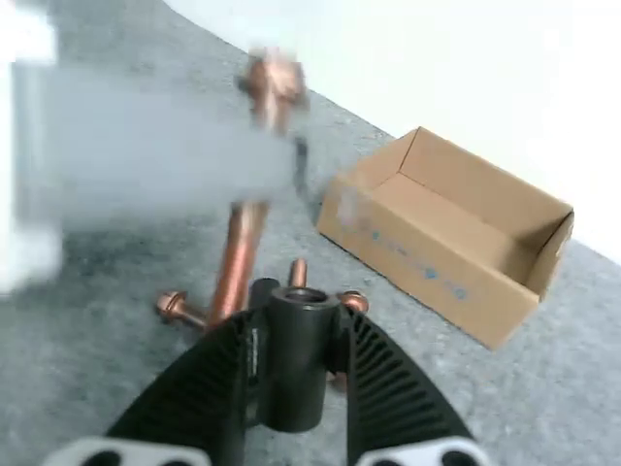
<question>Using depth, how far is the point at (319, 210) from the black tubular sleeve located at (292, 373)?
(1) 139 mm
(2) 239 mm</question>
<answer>2</answer>
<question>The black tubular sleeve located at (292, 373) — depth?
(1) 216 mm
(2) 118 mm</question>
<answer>2</answer>
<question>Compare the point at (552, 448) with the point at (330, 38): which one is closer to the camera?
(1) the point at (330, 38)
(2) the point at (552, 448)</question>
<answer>2</answer>
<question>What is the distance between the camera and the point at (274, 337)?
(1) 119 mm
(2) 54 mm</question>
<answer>1</answer>
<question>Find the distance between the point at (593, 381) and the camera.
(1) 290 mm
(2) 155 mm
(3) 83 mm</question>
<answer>1</answer>
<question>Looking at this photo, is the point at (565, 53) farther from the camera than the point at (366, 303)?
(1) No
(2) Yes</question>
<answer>2</answer>
